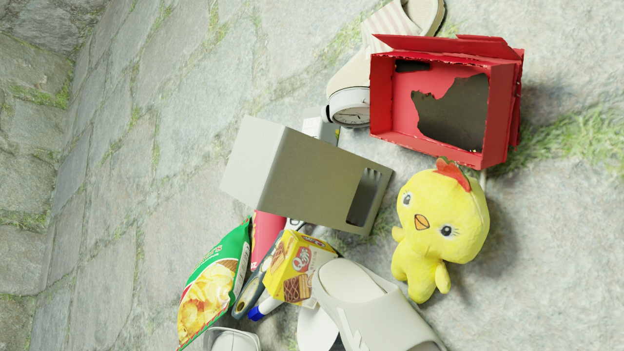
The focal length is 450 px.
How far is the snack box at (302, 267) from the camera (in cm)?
75.3
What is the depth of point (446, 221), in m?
0.542
